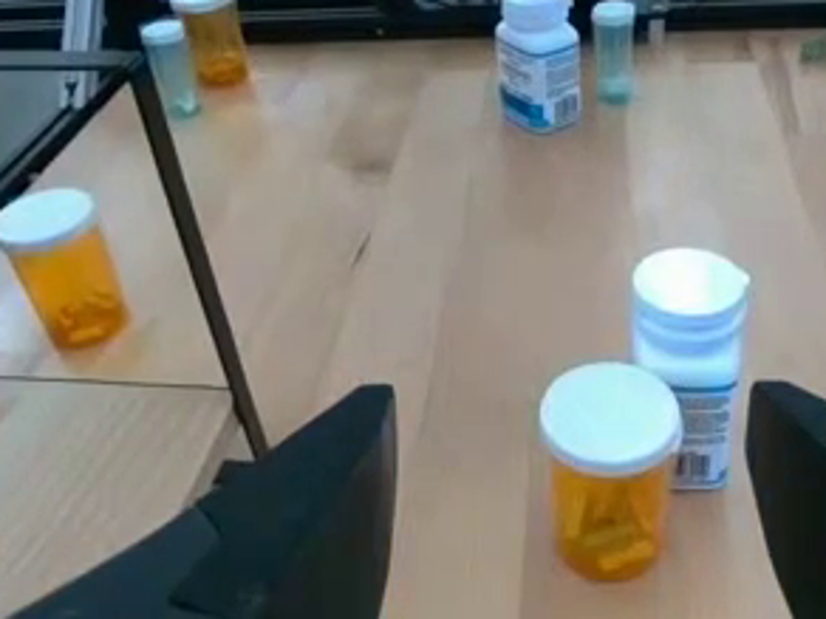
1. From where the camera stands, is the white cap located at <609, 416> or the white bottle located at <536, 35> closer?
the white cap
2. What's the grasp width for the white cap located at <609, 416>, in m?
about 0.044 m
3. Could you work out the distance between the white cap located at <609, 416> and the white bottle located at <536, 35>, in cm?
about 32.5 cm
